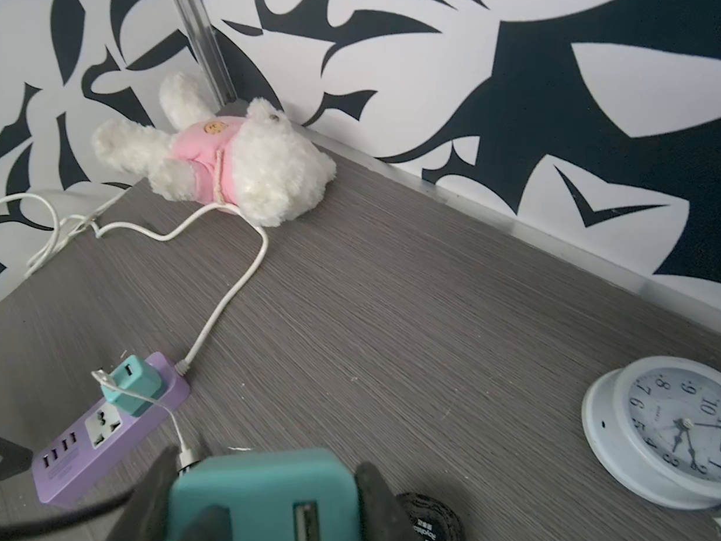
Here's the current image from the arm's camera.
Which of the two, the spot at column 484, row 185 or the teal adapter near column 263, row 511, is further from the camera? The spot at column 484, row 185
Which of the two, the spot at column 544, row 361 or the alarm clock near column 679, row 437, is further from the camera? The spot at column 544, row 361
Which of the two, the spot at column 637, row 347 or the spot at column 243, row 231, is further from the camera? The spot at column 243, row 231
